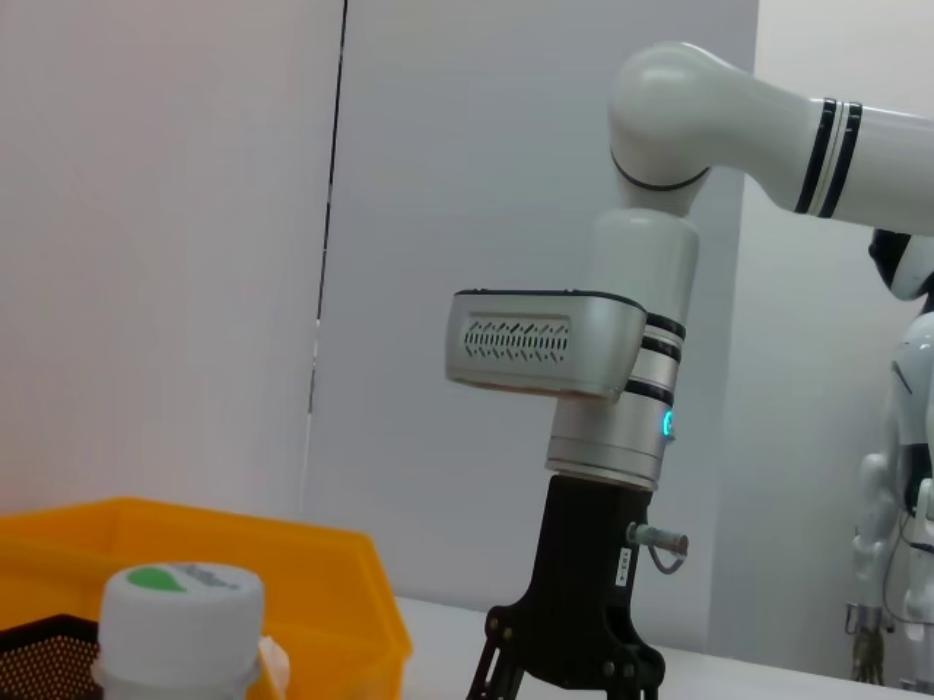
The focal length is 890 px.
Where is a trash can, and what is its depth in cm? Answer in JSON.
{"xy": [221, 570], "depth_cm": 19.1}
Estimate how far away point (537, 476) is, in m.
0.822
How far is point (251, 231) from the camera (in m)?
0.774
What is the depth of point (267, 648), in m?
0.496
